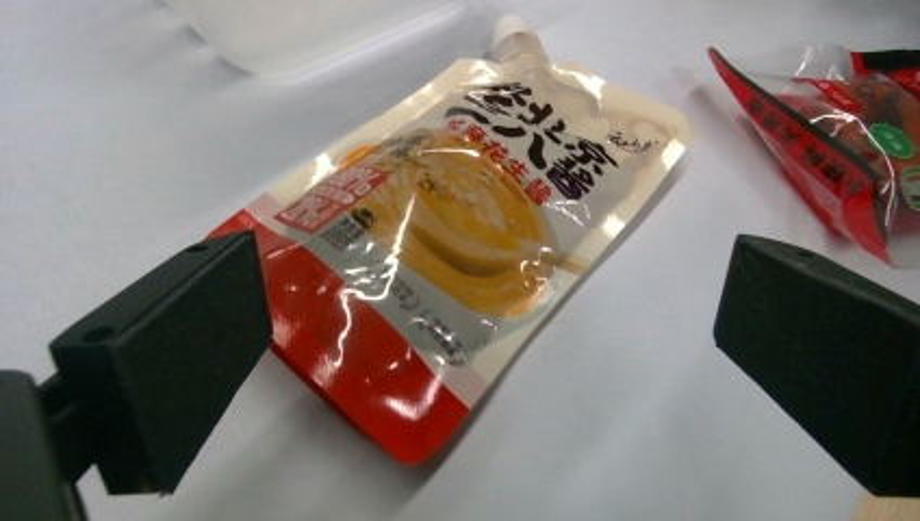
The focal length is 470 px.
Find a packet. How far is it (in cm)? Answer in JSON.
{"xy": [435, 231], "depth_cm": 13.5}
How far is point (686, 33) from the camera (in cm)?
24.5
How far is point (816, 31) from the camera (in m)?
0.26
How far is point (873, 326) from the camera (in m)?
0.06
